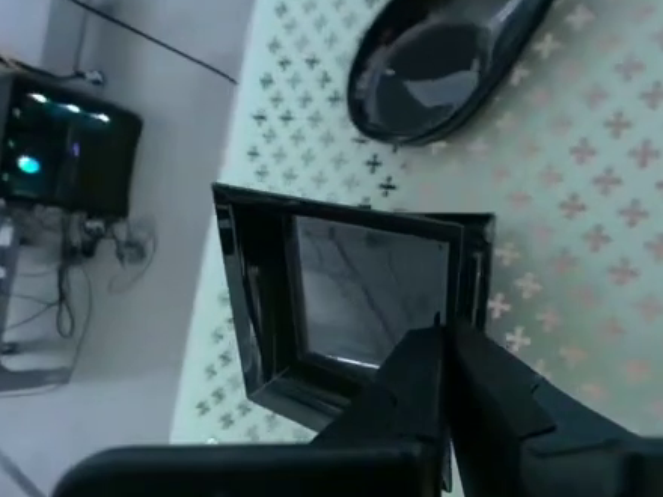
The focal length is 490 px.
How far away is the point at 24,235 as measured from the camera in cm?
241.9

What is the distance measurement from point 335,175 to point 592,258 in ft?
0.324

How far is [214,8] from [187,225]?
33.81 inches

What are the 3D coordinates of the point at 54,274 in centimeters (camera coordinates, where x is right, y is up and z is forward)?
(-133.3, -12.9, 253.5)

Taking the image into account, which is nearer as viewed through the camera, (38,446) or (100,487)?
(100,487)

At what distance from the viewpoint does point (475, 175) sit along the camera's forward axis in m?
0.152

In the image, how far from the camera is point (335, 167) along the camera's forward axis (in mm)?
189

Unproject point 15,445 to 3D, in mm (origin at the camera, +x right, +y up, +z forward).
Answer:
(-1527, -961, 2553)

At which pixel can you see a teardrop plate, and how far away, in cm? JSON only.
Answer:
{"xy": [446, 50], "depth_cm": 14.4}

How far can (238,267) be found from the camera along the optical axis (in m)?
0.134

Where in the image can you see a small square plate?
(342, 297)

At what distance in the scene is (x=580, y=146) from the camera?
13.2 centimetres

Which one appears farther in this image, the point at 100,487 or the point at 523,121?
the point at 523,121

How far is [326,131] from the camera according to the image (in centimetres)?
19.4

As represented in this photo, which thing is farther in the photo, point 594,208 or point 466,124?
point 466,124

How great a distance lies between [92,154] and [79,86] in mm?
514

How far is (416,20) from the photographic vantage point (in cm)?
15.2

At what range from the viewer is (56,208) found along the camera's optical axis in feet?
7.030

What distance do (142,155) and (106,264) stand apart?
19.85 inches
